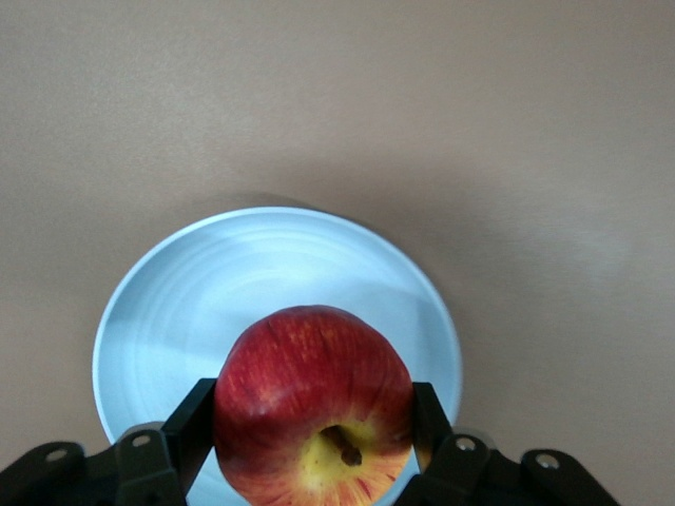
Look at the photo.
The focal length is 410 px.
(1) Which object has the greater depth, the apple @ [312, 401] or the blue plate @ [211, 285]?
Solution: The blue plate
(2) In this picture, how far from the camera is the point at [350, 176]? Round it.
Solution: 0.22 metres
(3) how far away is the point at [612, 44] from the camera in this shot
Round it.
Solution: 0.21 metres
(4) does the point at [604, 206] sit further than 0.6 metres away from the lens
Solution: No
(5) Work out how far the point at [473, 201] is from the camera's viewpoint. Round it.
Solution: 0.23 metres
